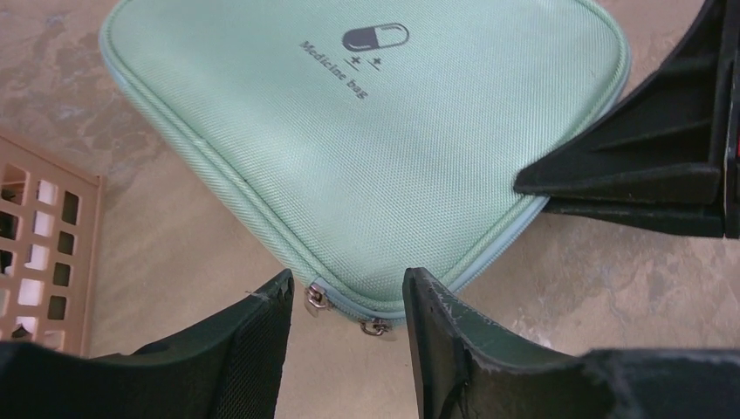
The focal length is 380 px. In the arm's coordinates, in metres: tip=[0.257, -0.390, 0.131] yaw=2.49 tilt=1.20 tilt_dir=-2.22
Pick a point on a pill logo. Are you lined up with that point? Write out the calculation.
Pill logo: pixel (387, 35)
Where the gripper would land, going straight down: (358, 287)
Gap right in the image ≈ 0.014 m
Gap up in the image ≈ 0.145 m
Image right, in the arm's axes = (cos(yaw), sin(yaw)) = (cos(2.49), sin(2.49)) = (-0.795, 0.606)
Image up, in the arm's axes = (-sin(yaw), cos(yaw)) = (-0.606, -0.795)
Move = gap right × image right + gap up × image up = 0.014 × (-0.795, 0.606) + 0.145 × (-0.606, -0.795) = (-0.099, -0.107) m
Goal = tip + move = (0.257, -0.390) + (-0.099, -0.107) = (0.158, -0.497) m
Length of the move = √((-0.099)² + (-0.107)²) = 0.146 m
Lined up (within 0.02 m)? 0.146 ≥ 0.02, so no
